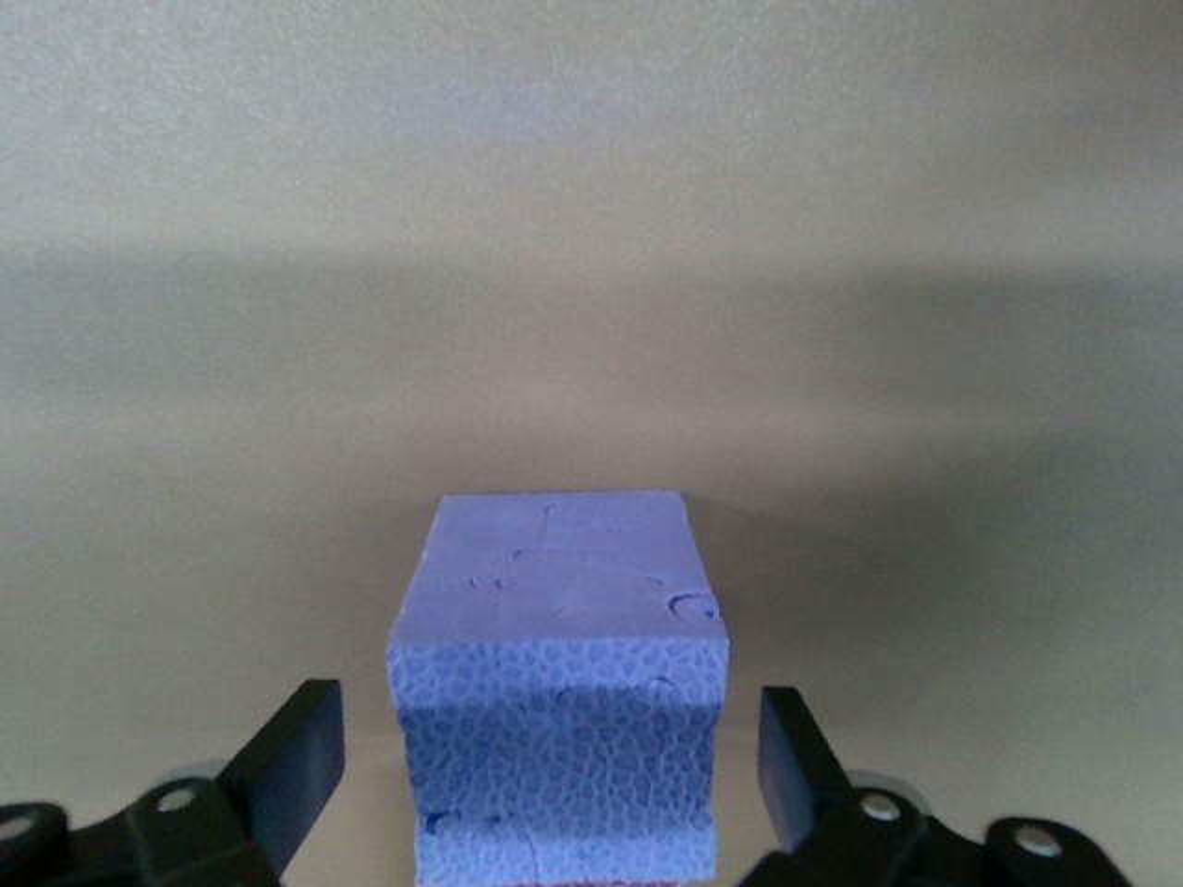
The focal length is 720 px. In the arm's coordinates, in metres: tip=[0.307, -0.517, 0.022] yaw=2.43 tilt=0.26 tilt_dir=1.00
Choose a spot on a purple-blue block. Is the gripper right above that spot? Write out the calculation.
Purple-blue block: pixel (553, 710)
Spot straight below the gripper: (552, 722)
Gap right in the image: about 0.002 m
Gap up in the image: about 0.032 m
Image right, in the arm's axes = (cos(yaw), sin(yaw)) = (cos(2.43), sin(2.43)) = (-0.757, 0.653)
Image up, in the arm's axes = (-sin(yaw), cos(yaw)) = (-0.653, -0.757)
Move = gap right * image right + gap up * image up = 0.002 * (-0.757, 0.653) + 0.032 * (-0.653, -0.757) = (-0.022, -0.023) m
New position = tip + move = (0.307, -0.517) + (-0.022, -0.023) = (0.285, -0.540) m
Distance to move = sqrt((-0.022)^2 + (-0.023)^2) = 0.032 m
Lined up (within 0.02 m)? 0.032 >= 0.02, so no
